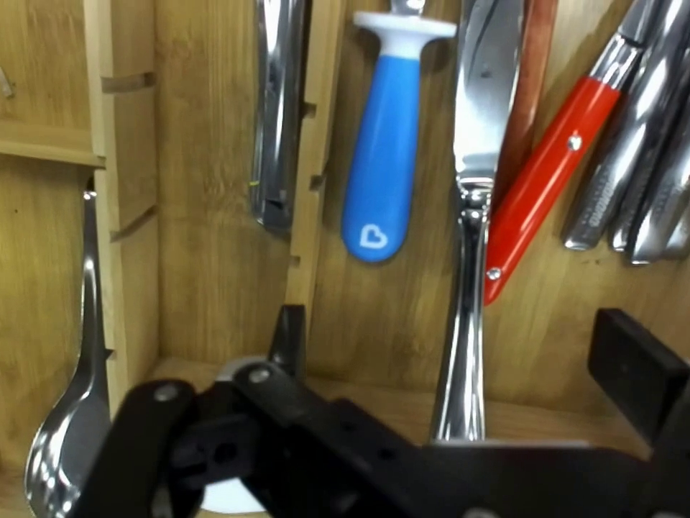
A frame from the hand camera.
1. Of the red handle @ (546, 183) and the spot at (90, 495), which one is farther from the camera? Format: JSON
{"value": "red handle @ (546, 183)"}
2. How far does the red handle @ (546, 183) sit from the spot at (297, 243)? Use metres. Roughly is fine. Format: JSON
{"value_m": 0.09}
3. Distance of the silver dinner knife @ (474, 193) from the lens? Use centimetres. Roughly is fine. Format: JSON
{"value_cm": 17}
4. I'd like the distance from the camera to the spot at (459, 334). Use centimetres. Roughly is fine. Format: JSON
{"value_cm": 18}
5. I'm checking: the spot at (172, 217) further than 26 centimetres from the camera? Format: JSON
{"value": false}
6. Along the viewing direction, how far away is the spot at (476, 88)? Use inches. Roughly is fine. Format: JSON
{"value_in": 7}
